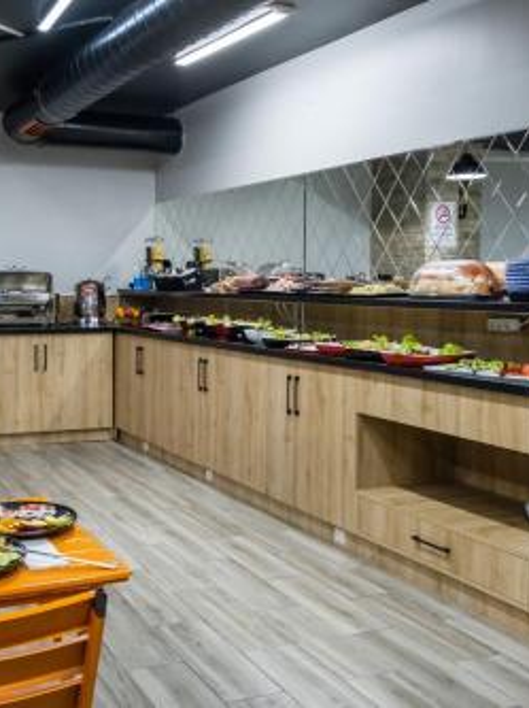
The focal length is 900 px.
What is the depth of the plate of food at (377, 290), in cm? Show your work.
Opposite edges: (348, 291), (405, 290)
True span ≈ 30.8 cm
Apparent span = √((405 − 348)² + (291 − 290)²) = 57 px
Distance from the camera = focal length × true span ÷ apparent span = 900 × 30.8 ÷ 57 = 486.3 cm
